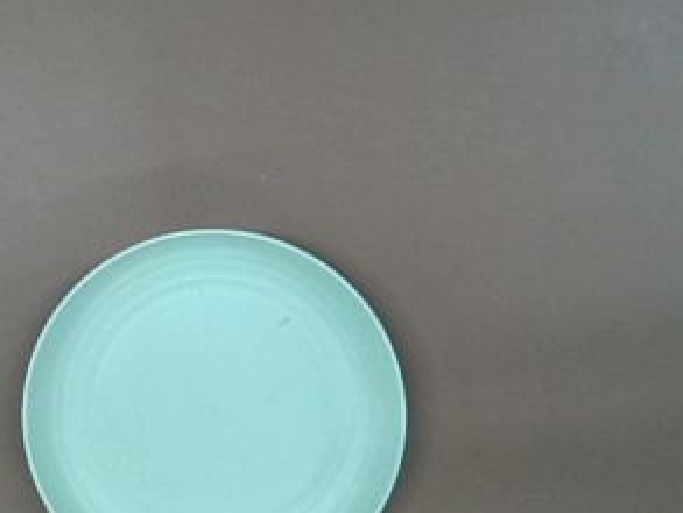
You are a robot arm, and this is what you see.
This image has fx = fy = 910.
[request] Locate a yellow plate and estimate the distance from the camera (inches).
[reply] yellow plate not visible
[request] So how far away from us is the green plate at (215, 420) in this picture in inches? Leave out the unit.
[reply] 21.5
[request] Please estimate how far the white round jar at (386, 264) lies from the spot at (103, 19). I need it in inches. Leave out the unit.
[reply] not found
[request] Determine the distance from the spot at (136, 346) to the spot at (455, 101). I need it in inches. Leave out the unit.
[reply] 9.5
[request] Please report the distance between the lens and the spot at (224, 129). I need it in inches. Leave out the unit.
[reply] 21.4
